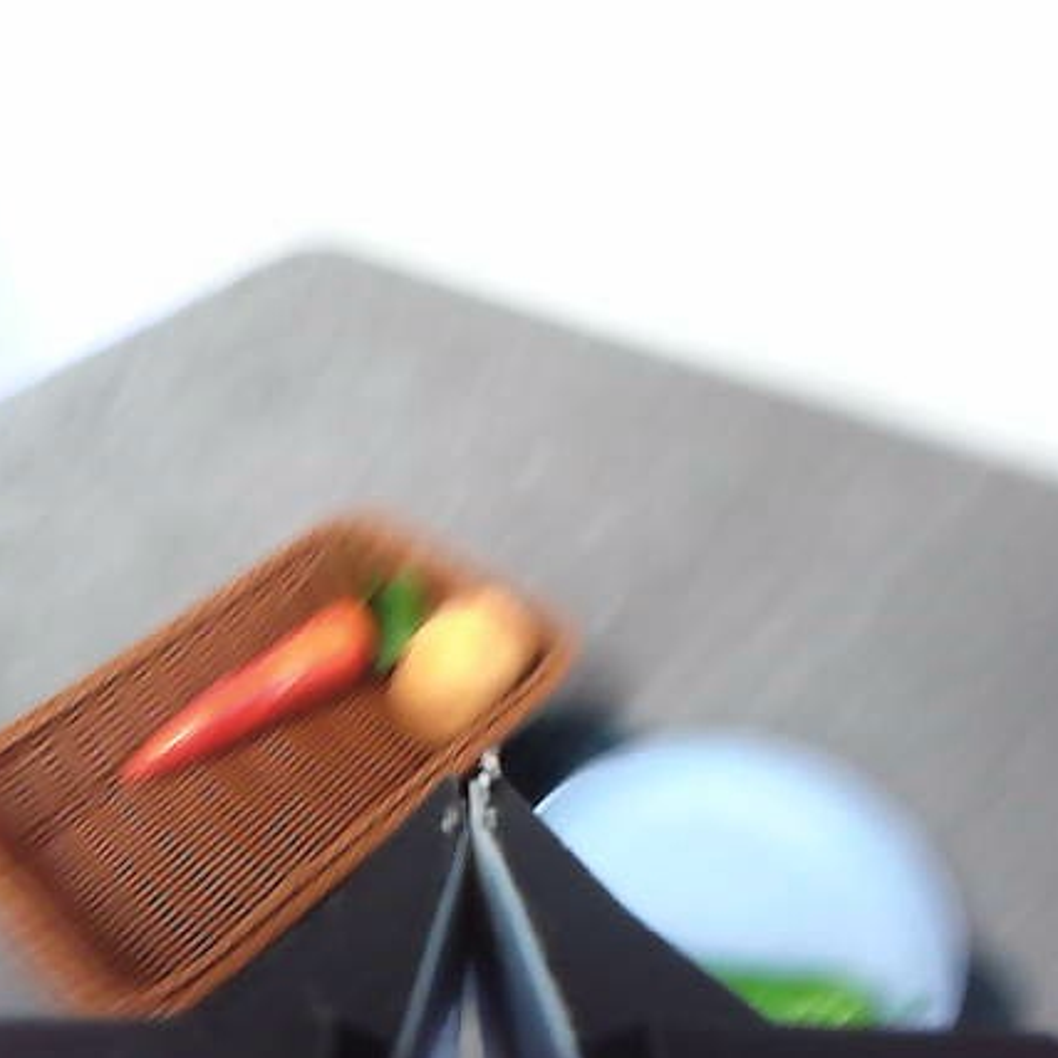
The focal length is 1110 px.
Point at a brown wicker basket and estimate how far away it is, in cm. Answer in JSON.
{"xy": [139, 893], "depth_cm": 54.9}
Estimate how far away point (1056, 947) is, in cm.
49.4
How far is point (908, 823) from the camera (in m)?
0.548
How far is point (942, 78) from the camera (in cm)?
65.9
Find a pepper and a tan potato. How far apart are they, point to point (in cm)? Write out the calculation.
Pepper: pixel (320, 657), depth ≈ 59.9 cm
Tan potato: pixel (476, 645), depth ≈ 53.8 cm
Difference in the image plane ≈ 8.4 cm
Depth difference = 59.9 - 53.8 = 6.1 cm
Distance = √(difference in the image plane² + depth difference²) = √(8.4² + 6.1²) = 10.4 cm
